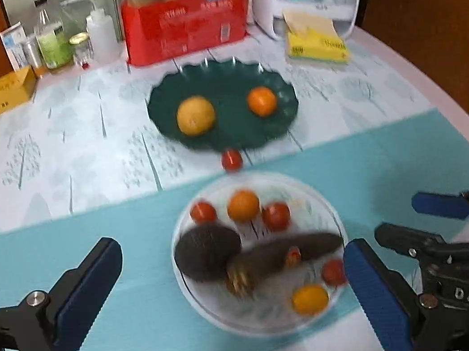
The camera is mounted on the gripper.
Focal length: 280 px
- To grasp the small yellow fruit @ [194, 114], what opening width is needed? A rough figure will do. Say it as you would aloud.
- fifty-four millimetres
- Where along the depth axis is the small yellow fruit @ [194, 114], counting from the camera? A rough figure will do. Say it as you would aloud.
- three hundred seventy-one millimetres
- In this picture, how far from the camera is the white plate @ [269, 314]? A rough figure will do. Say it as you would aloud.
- two hundred fifty millimetres
